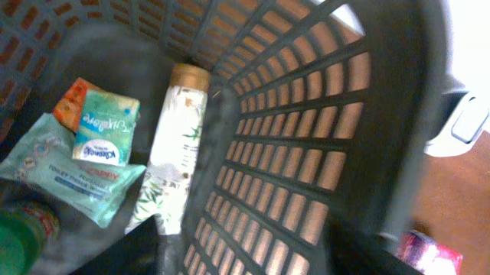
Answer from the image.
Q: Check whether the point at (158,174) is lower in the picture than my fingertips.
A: no
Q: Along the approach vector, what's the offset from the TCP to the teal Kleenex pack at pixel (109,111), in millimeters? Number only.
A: 167
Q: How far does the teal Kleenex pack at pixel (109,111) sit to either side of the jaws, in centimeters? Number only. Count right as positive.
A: -13.8
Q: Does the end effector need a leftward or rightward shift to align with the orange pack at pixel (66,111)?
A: left
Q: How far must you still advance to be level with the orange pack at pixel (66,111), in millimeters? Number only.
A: 177
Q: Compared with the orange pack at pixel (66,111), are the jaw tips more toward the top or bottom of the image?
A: bottom
